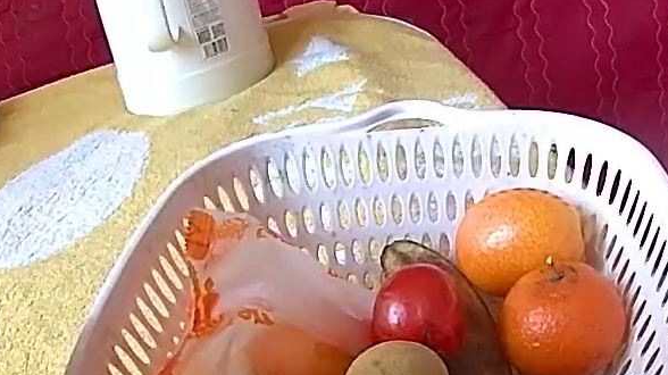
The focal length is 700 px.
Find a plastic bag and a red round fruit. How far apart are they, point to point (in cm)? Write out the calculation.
Plastic bag: pixel (268, 318), depth ≈ 19.2 cm
Red round fruit: pixel (420, 303), depth ≈ 20.1 cm
Offset across the image ≈ 4.3 cm
Depth offset = 20.1 − 19.2 = 0.9 cm
Straight-line distance = √(offset across the image² + depth offset²) = √(4.3² + 0.9²) = 4.4 cm
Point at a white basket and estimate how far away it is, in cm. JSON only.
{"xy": [394, 169], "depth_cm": 25.9}
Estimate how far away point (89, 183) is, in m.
0.399
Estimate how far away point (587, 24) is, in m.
0.919
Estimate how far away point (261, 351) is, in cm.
18.8
